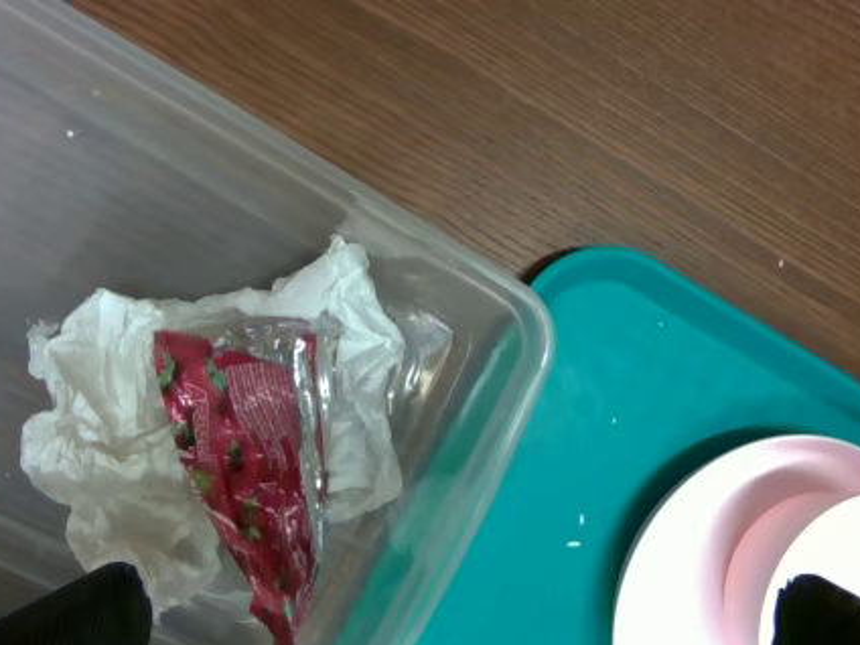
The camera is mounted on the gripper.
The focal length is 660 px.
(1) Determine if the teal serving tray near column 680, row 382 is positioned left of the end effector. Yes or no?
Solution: No.
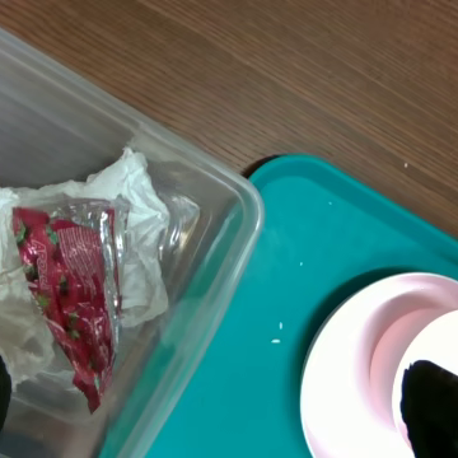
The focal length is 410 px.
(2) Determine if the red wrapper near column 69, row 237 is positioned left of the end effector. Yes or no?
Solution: Yes.
